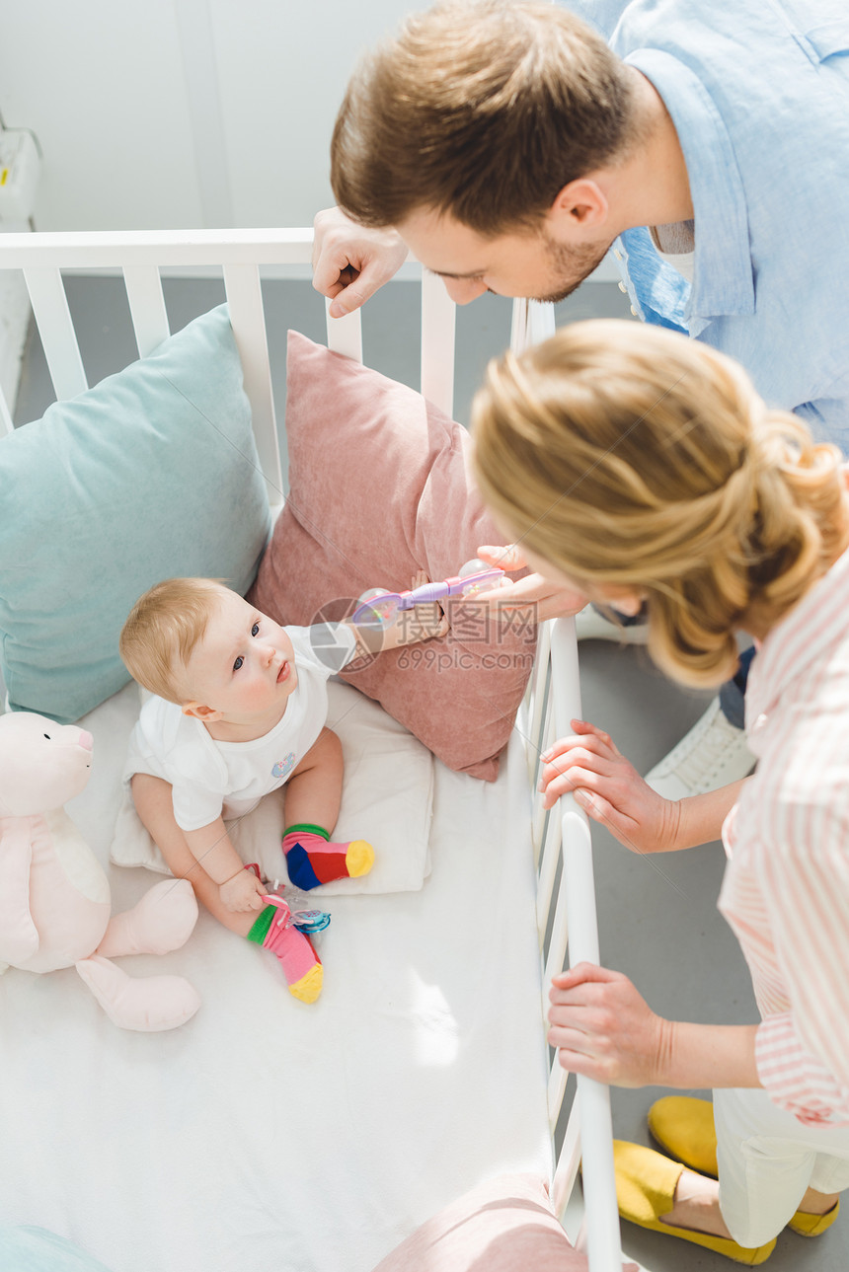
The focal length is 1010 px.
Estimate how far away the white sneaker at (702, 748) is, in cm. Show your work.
Opposite edges: (719, 700), (646, 782)
Actual span across the line of sight ≈ 15.9 cm
Span in pixels = √((719 − 646)² + (782 − 700)²) = 110 px
Depth = focal length × actual span / span in pixels = 1010 × 15.9 / 110 = 146.0 cm
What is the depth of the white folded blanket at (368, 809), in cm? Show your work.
Opposite edges: (123, 789), (433, 789)
Actual span across the line of sight ≈ 35.4 cm
Span in pixels = 433 − 123 = 310 px
Depth = focal length × actual span / span in pixels = 1010 × 35.4 / 310 = 115.3 cm
